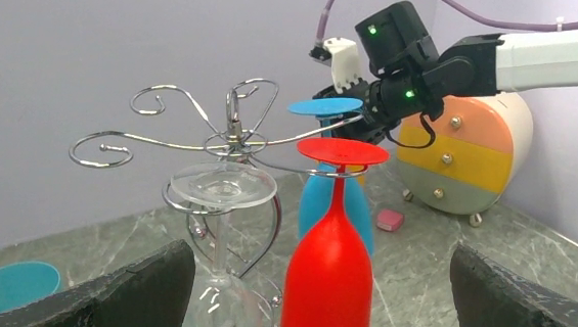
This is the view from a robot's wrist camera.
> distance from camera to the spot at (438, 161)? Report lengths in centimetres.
83.4
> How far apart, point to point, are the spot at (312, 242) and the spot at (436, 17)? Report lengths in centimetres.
89.2
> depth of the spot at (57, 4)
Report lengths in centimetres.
70.1
